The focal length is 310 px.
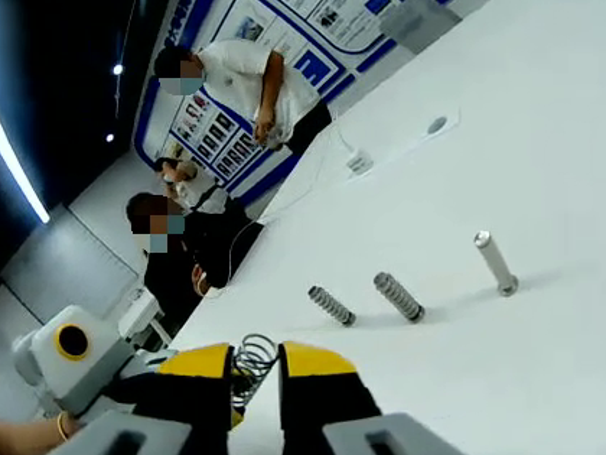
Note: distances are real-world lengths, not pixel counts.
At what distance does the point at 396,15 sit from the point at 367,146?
0.980 meters

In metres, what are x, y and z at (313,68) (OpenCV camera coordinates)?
(0.122, -1.282, 2.233)

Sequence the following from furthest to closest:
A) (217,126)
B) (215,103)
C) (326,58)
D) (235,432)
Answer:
1. (217,126)
2. (215,103)
3. (326,58)
4. (235,432)

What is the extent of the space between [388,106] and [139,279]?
455.9 cm

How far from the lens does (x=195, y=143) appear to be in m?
3.613

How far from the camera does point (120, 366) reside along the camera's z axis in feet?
0.598

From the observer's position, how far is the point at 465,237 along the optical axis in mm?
254

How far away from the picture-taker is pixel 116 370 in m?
0.177

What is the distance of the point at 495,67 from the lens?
1.254 feet

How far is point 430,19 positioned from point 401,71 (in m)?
0.588

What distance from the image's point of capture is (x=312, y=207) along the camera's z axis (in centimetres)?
67.1

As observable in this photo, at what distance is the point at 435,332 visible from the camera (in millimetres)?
213

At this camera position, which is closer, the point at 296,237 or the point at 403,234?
the point at 403,234

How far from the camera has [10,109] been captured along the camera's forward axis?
1.788 m

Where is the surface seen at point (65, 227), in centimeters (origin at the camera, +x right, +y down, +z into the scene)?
(-364.5, 8.2, 365.9)

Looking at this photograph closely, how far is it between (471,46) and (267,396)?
0.749 meters

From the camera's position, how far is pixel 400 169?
455mm

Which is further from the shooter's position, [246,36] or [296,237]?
[246,36]

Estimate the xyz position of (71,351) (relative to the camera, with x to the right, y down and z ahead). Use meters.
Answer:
(-0.152, 0.091, 0.150)

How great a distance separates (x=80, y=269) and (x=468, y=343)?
4.945m

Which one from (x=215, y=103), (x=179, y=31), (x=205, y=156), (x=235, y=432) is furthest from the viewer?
(x=205, y=156)

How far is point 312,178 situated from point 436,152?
18.83 inches

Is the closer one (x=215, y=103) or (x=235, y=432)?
(x=235, y=432)
